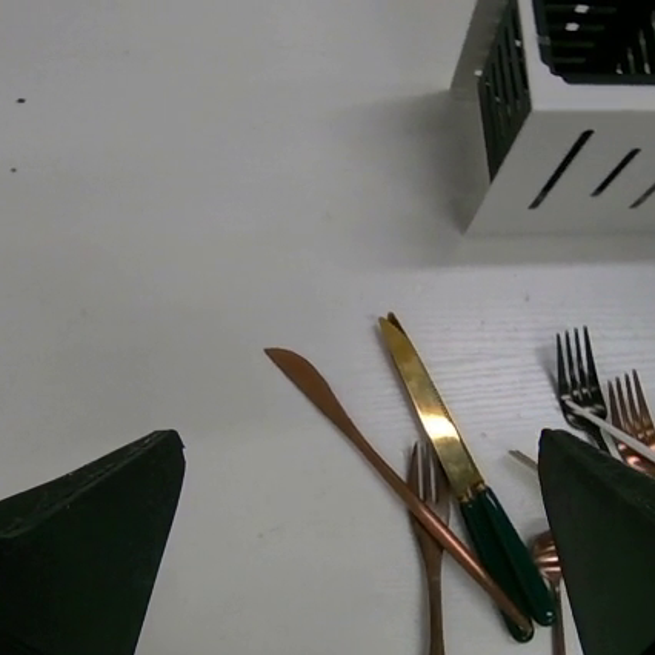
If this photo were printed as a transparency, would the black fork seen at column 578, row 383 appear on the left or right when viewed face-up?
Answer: right
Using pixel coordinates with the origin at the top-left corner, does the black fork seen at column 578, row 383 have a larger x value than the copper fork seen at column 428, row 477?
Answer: yes
